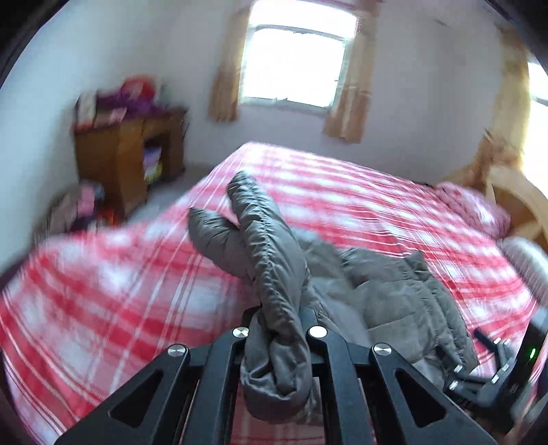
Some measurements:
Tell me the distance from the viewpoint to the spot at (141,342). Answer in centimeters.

21.6 cm

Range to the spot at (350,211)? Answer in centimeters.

67.9 cm

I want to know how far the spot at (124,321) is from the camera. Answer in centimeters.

23.1 cm

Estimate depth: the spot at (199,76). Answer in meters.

1.697 m

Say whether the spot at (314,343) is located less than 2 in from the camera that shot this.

no

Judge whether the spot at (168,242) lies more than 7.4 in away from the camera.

yes

